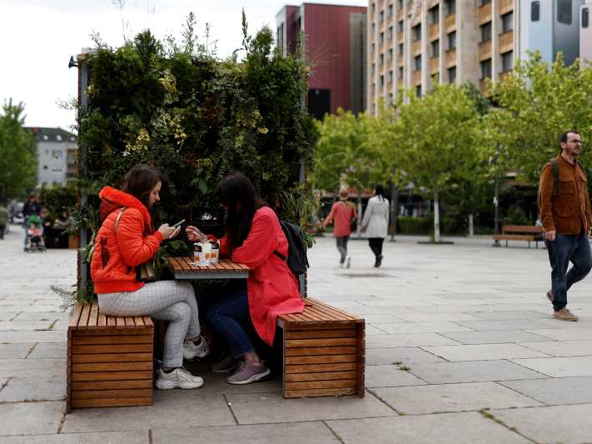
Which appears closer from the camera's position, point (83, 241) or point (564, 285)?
point (83, 241)

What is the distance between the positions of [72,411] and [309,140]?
10.1 ft

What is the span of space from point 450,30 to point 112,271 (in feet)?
171

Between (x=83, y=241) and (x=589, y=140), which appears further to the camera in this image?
(x=589, y=140)

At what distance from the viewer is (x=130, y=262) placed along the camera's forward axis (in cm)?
479

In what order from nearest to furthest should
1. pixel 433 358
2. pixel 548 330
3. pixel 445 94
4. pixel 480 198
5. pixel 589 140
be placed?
1. pixel 433 358
2. pixel 548 330
3. pixel 589 140
4. pixel 445 94
5. pixel 480 198

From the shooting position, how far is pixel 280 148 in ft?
20.5

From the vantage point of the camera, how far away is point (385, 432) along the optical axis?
13.0 feet

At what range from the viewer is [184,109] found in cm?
594

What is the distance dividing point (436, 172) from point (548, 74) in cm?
703

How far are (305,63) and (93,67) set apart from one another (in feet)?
5.76

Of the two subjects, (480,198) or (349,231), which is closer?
(349,231)

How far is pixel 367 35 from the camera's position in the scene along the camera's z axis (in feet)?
250

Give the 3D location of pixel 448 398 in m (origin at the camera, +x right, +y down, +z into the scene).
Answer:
(0.99, 1.15, 4.72)

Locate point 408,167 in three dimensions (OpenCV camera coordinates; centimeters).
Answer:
(524, -252, 3377)

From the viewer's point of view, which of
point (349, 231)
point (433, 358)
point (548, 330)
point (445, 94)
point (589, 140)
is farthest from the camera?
point (445, 94)

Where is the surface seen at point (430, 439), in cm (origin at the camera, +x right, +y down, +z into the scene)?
(71, 116, 385)

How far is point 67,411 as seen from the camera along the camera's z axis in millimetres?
4362

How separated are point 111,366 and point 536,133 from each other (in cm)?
2608

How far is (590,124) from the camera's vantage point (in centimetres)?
2662

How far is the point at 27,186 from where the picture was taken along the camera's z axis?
2317 inches

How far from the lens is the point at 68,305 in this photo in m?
6.10

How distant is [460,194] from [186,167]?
36935 millimetres
